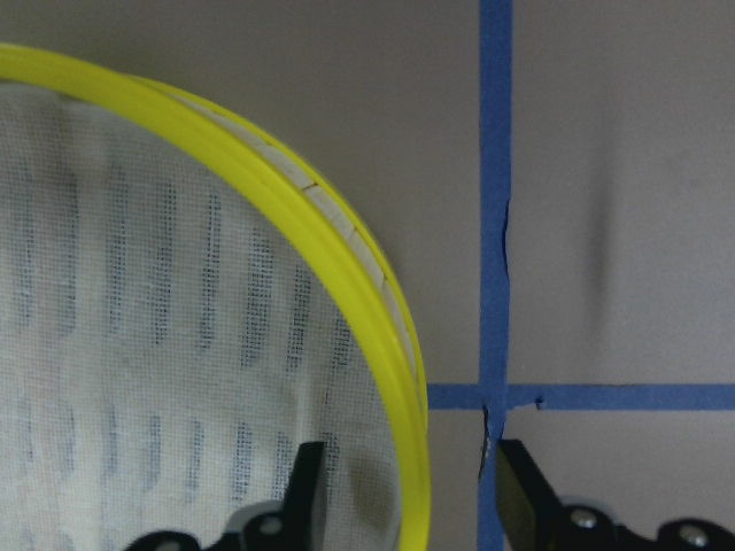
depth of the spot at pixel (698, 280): 17.5 centimeters
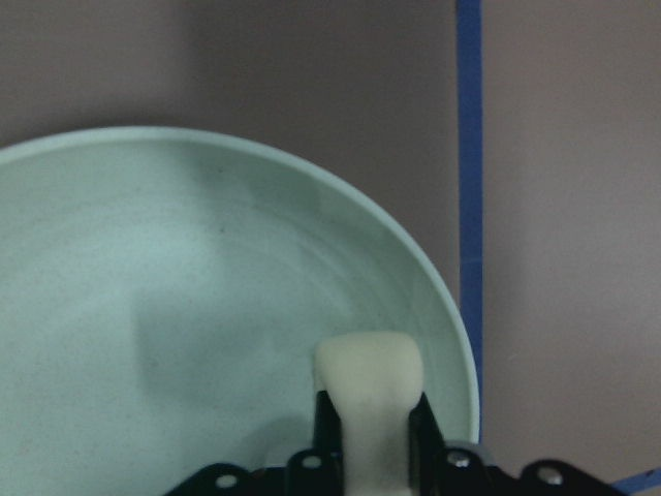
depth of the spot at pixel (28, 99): 13.2 centimeters
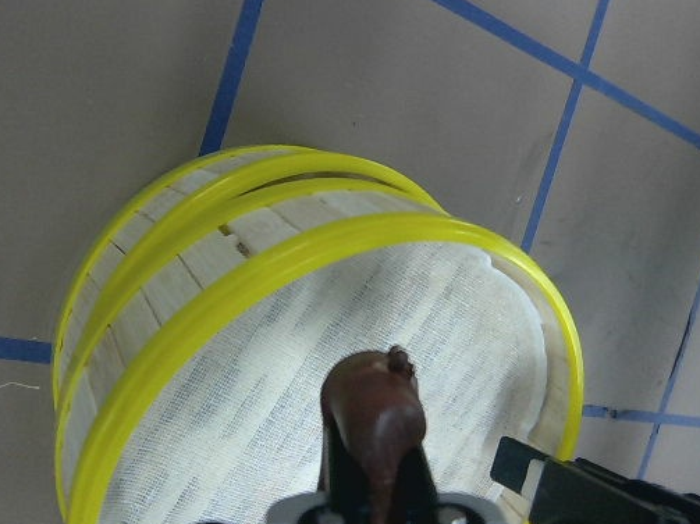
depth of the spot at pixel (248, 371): 25.0 centimeters
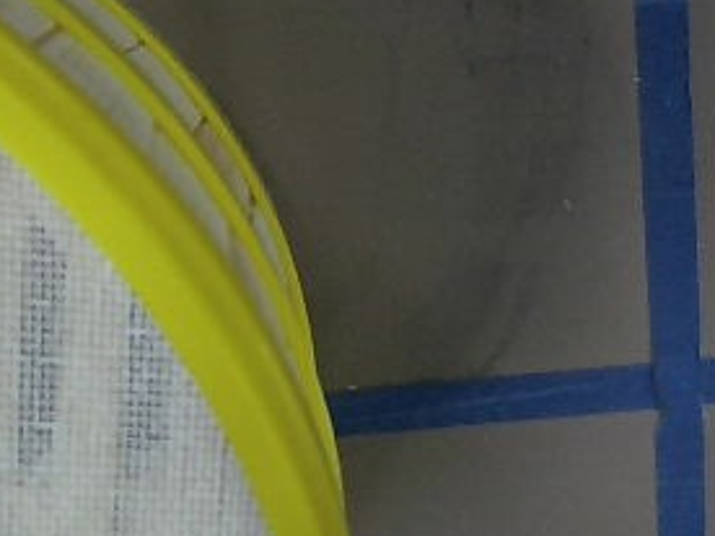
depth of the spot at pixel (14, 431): 16.2 centimeters
